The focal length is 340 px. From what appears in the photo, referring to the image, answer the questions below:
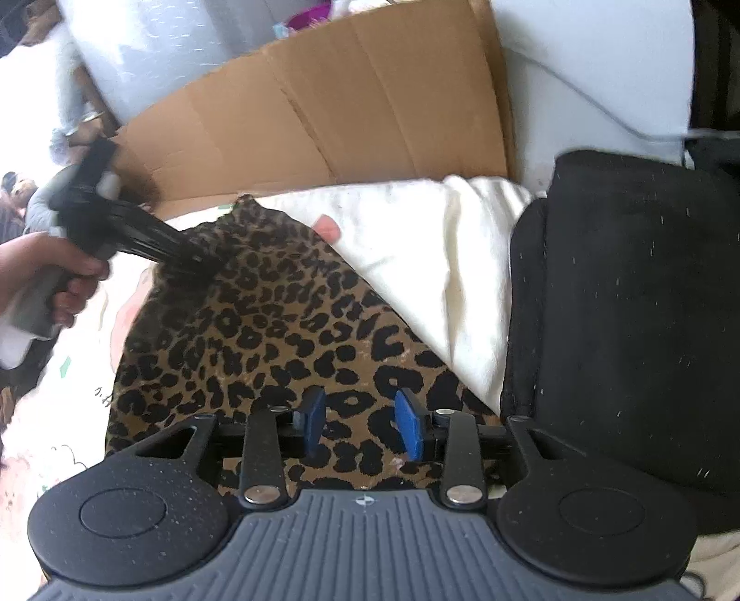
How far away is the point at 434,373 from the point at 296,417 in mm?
128

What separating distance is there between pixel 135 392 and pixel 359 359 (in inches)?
8.23

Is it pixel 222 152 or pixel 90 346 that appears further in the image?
pixel 222 152

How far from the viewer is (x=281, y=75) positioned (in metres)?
0.316

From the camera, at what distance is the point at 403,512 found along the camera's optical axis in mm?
52

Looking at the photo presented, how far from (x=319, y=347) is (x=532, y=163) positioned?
285 mm

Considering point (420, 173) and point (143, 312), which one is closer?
point (143, 312)

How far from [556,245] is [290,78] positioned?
328 millimetres

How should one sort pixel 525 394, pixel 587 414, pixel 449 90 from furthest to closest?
pixel 449 90 → pixel 525 394 → pixel 587 414

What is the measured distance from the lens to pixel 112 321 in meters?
0.390

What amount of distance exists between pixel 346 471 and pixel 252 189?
0.501m

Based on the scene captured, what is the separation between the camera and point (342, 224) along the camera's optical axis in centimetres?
36.2

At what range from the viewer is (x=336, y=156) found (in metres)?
0.403

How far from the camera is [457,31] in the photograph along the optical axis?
204 millimetres

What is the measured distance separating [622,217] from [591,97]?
5.18 inches

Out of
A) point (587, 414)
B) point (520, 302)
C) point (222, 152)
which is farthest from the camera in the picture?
point (222, 152)

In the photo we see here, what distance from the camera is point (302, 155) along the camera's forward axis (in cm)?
42.4

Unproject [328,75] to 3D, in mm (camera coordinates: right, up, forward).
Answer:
(-42, 246, 295)

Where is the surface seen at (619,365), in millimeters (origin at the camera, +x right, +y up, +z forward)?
(139, -32, 149)

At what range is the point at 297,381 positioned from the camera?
0.224 m

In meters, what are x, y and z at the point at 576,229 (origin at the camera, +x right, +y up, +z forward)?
(0.152, 0.058, 0.211)

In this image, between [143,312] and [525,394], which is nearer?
[525,394]

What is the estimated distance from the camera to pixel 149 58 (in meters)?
0.396
